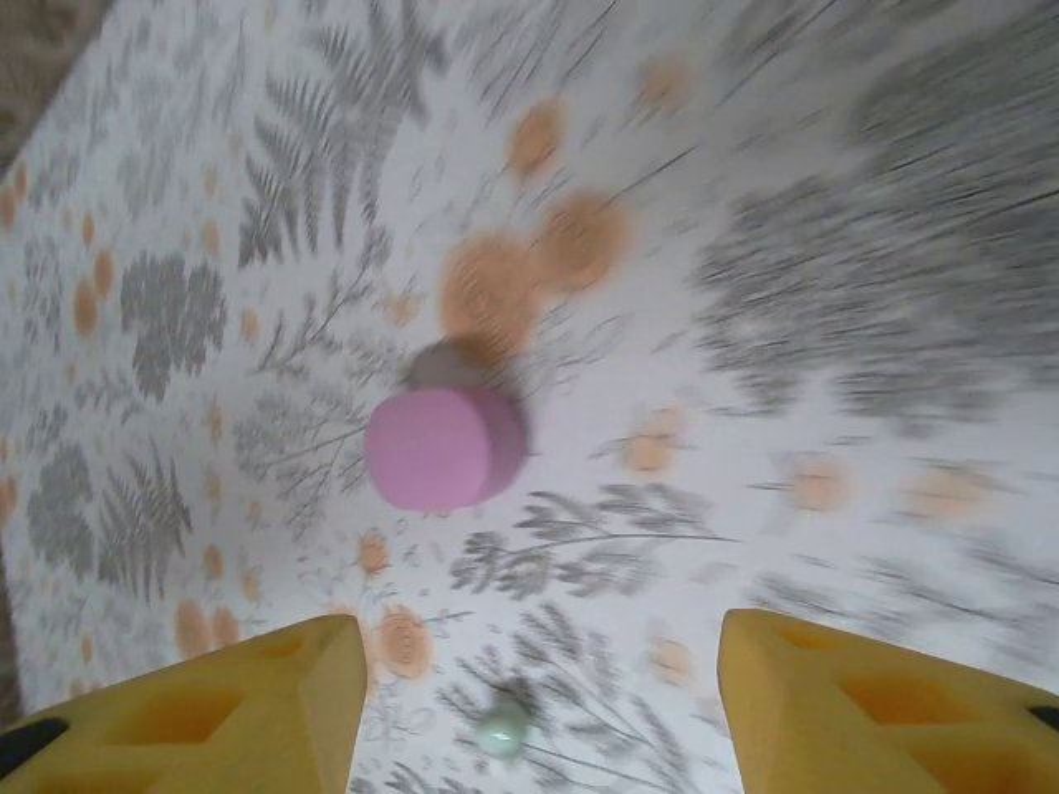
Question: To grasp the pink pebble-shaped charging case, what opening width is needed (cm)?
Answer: My estimate is 3.9 centimeters.

